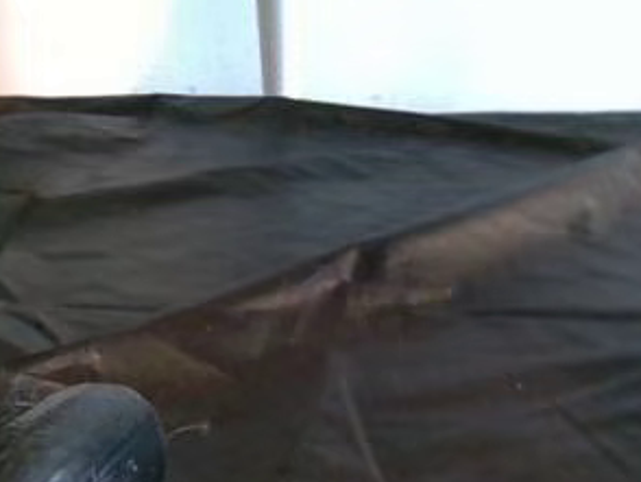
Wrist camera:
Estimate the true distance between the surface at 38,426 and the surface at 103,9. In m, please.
approximately 0.668 m

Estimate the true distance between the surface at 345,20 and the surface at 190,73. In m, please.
approximately 0.127 m

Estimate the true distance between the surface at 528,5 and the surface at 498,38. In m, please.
approximately 0.030 m

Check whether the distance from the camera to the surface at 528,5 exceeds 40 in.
nope

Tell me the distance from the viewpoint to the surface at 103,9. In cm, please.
approximately 70.1 cm

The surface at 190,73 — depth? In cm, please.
approximately 69.8 cm

